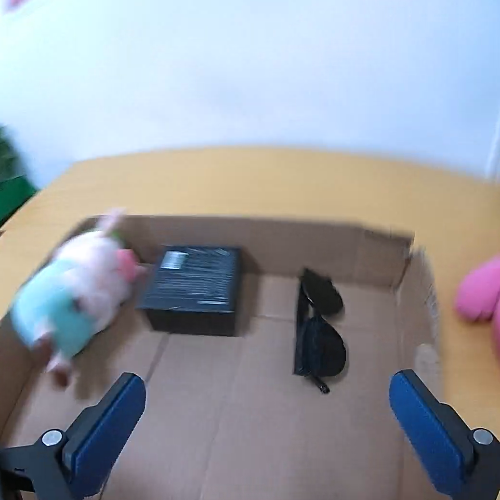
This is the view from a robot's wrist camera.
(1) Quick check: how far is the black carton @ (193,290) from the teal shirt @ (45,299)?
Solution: Roughly 6.7 inches
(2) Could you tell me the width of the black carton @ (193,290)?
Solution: Roughly 4.3 inches
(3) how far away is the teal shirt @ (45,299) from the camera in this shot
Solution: Roughly 9.9 inches
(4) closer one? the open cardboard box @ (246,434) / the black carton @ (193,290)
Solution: The open cardboard box
